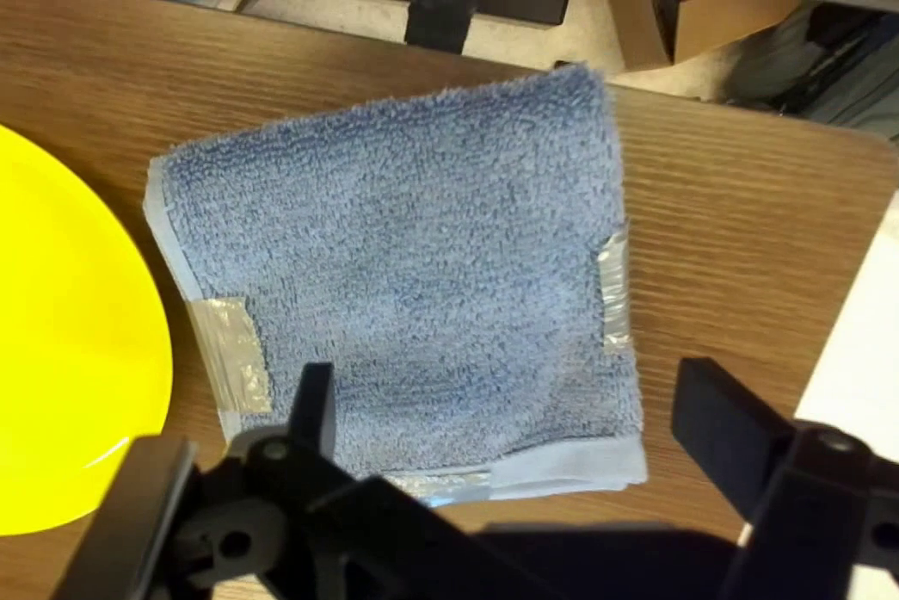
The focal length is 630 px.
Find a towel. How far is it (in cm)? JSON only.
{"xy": [403, 222], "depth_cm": 23.5}
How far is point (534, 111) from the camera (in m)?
0.216
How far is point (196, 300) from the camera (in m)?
0.257
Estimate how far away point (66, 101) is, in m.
0.250
